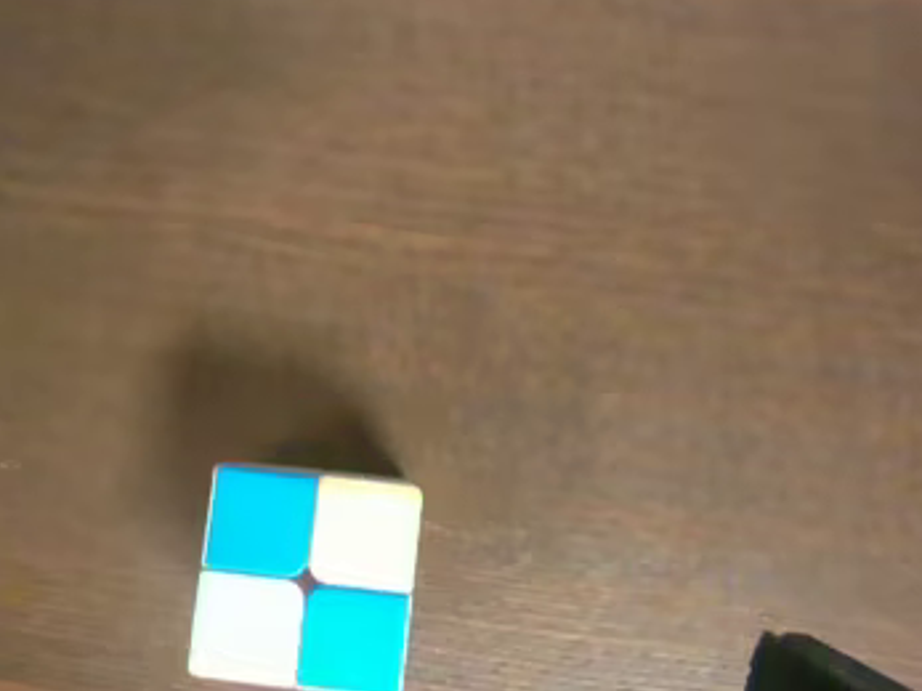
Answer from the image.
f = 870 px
The span of the cube @ 312,546 from edge to edge is 1.9 inches.
Relative to the camera, the cube @ 312,546 sits at a depth of 8.0 inches.
